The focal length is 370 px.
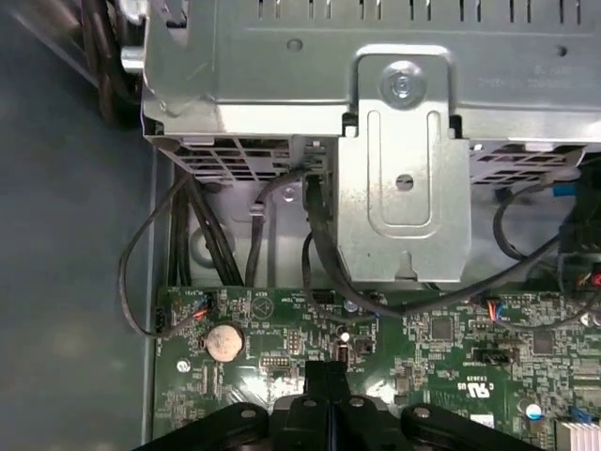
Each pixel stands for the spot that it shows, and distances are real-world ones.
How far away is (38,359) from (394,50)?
161 millimetres

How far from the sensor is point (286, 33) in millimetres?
139

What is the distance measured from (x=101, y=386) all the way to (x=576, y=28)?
237 millimetres

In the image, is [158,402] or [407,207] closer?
[407,207]

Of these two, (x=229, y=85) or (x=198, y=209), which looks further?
(x=198, y=209)

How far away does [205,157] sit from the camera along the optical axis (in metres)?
0.171

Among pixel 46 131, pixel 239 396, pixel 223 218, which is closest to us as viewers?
pixel 46 131

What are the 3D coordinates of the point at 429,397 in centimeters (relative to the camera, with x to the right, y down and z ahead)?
(7.4, 9.5, 20.8)

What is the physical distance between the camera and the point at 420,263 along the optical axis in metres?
0.133

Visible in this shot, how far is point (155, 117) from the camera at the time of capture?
0.453 feet

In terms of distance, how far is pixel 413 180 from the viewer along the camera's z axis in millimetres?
135

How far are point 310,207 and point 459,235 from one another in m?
0.057

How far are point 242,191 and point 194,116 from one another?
0.097m

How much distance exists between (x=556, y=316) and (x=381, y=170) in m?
0.158

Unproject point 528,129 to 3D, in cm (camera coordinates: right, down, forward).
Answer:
(8.7, -3.8, 13.9)

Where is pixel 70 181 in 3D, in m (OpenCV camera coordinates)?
(-0.083, -0.017, 0.134)

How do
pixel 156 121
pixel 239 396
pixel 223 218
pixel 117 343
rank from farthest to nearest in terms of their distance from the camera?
pixel 223 218
pixel 239 396
pixel 117 343
pixel 156 121

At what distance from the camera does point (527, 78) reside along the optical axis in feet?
0.453

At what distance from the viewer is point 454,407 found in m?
0.208

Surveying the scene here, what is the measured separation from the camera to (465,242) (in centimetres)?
13.3

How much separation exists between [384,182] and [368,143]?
16mm

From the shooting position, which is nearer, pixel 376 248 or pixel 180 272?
pixel 376 248

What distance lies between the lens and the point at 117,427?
0.568ft
